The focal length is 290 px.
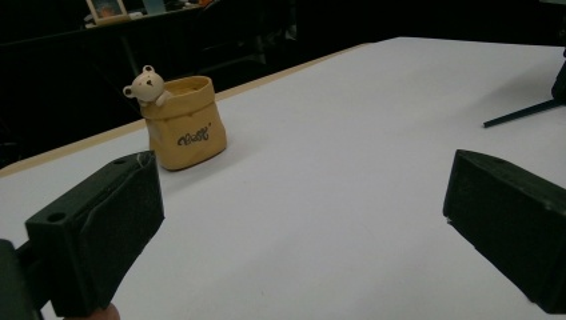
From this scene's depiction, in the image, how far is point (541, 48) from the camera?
0.476m

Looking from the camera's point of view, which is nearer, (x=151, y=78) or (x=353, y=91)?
(x=151, y=78)

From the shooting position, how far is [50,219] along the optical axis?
2.30 inches

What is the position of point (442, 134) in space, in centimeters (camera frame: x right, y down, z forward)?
(16.4, -2.7, 29.7)

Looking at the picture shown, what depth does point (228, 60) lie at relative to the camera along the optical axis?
1.751 m

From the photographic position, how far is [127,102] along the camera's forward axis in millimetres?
1707

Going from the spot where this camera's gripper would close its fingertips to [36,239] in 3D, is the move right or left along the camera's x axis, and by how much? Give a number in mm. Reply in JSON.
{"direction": "left", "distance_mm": 59}

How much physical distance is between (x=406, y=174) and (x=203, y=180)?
18.9cm

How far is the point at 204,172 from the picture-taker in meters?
0.297

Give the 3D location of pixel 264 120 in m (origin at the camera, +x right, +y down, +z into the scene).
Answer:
(-0.024, -0.052, 0.384)

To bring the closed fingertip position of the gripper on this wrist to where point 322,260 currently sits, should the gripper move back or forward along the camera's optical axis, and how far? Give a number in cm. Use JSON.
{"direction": "forward", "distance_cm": 7.7}

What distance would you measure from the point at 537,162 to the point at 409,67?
293 millimetres

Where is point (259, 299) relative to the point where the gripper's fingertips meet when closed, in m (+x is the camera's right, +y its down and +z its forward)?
(-0.024, 0.081, 0.060)

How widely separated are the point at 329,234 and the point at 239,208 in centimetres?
7.9

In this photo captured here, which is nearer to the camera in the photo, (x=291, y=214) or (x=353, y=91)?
(x=291, y=214)

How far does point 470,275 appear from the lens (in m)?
0.167

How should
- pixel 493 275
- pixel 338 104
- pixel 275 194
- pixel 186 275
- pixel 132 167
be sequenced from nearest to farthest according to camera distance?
1. pixel 132 167
2. pixel 493 275
3. pixel 186 275
4. pixel 275 194
5. pixel 338 104

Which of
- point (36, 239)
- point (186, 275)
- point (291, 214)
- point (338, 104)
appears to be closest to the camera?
point (36, 239)

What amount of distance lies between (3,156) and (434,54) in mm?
1885

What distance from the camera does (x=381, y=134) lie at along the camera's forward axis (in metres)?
0.314

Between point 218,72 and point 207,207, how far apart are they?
4.423ft

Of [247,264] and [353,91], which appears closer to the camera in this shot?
[247,264]

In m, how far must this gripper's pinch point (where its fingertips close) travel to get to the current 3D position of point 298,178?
0.157

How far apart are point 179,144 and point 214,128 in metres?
0.040

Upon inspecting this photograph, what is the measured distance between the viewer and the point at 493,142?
10.82 inches

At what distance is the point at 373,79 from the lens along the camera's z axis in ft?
1.506

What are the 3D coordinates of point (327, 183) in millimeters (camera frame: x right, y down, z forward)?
(39, 20, 256)
